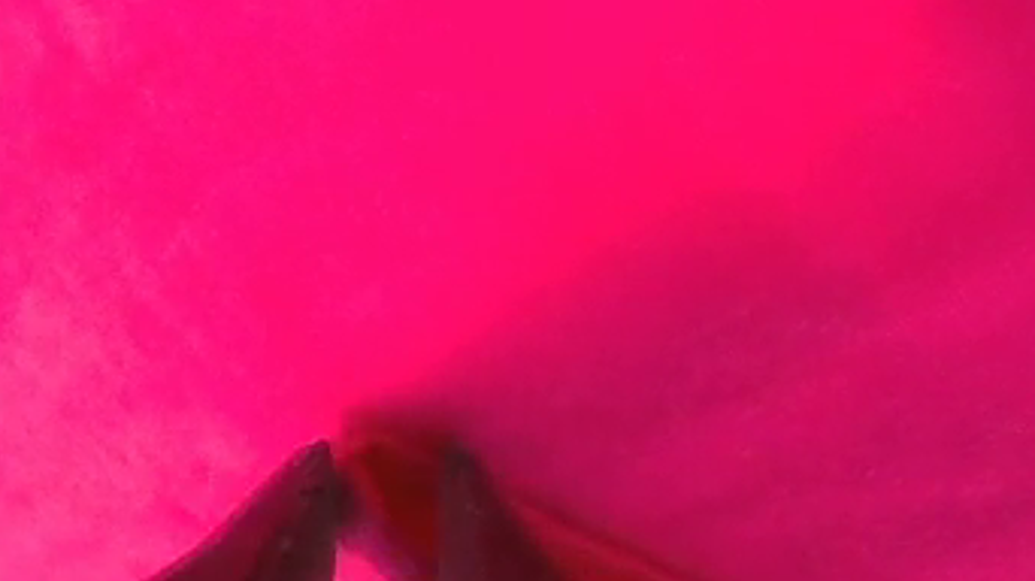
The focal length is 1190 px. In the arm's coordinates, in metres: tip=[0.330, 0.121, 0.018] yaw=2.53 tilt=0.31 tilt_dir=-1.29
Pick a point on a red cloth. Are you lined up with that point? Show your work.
Red cloth: at (761, 68)
Where the gripper would land: (385, 469)
Gap right in the image ≈ 0.037 m
Gap up in the image ≈ 0.057 m
Image right, in the arm's axes = (cos(yaw), sin(yaw)) = (cos(2.53), sin(2.53)) = (-0.819, 0.574)
Image up, in the arm's axes = (-sin(yaw), cos(yaw)) = (-0.574, -0.819)
Move = gap right · image right + gap up · image up = 0.037 · (-0.819, 0.574) + 0.057 · (-0.574, -0.819) = (-0.063, -0.025) m
Goal = tip + move = (0.330, 0.121) + (-0.063, -0.025) = (0.267, 0.096) m
Length of the move = √((-0.063)² + (-0.025)²) = 0.068 m
Lined up (within 0.02 m)? 0.068 ≥ 0.02, so no
